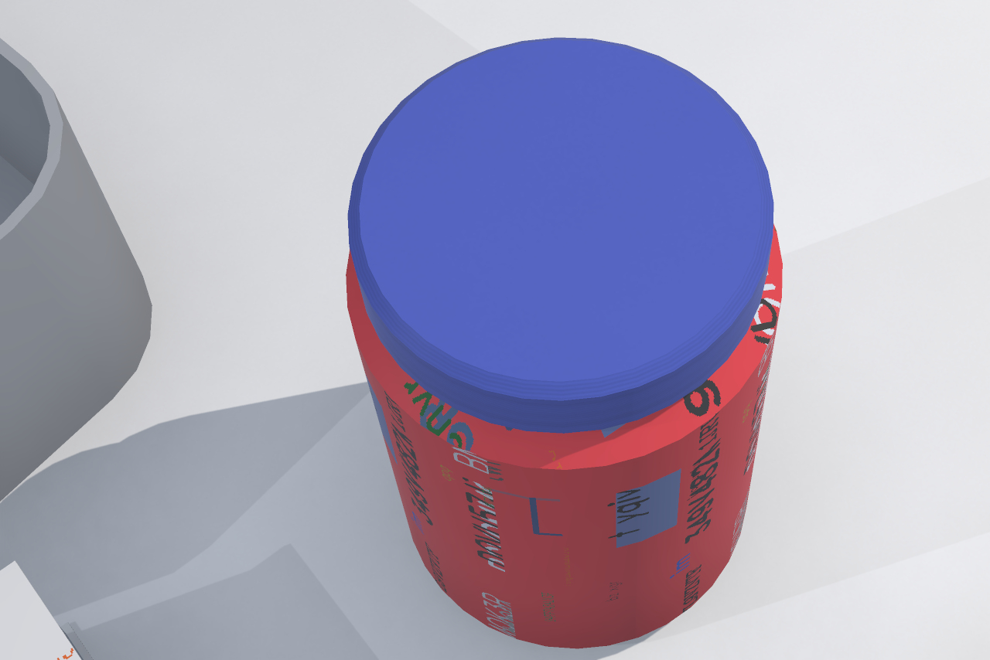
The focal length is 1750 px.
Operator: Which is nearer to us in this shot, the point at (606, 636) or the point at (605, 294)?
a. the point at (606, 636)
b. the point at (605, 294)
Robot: b.
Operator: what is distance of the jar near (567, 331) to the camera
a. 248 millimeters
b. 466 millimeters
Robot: a.
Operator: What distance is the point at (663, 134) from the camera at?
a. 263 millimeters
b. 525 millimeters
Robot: a.
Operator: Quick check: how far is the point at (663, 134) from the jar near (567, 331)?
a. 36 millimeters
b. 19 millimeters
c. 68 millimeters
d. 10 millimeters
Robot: a.
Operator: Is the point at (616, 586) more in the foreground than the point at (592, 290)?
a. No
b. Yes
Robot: a.
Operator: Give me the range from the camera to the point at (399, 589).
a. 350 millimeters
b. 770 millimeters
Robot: a.
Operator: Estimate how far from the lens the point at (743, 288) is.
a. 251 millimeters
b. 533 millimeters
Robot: a.
